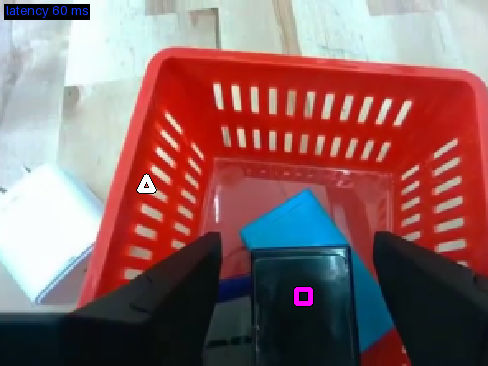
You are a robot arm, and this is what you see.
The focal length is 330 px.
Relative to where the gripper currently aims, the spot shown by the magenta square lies 0 cm to the right and 1 cm down.
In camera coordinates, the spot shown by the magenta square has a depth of 10 cm.
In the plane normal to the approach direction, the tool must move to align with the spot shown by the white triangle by 5 cm to the left and 2 cm up.
